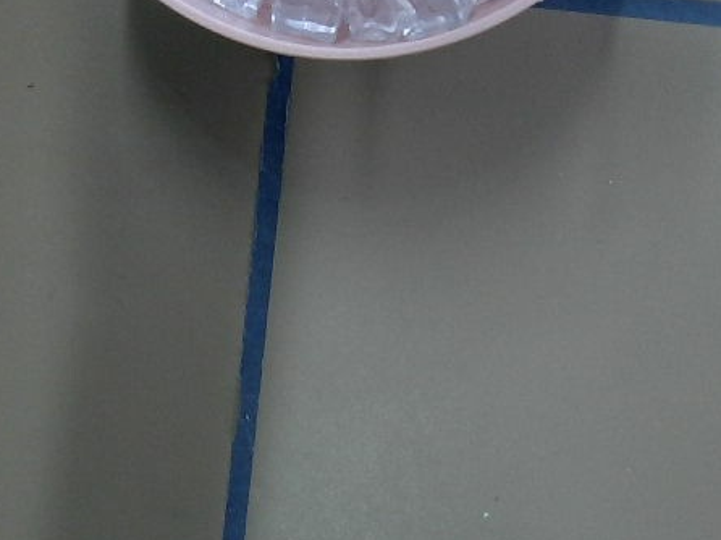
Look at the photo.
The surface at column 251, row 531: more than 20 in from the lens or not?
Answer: nope
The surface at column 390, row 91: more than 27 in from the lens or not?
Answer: nope
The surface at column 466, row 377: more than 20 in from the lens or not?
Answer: nope
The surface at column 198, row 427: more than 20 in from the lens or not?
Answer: nope
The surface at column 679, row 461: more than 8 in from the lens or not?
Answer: yep
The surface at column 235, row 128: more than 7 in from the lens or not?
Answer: yep
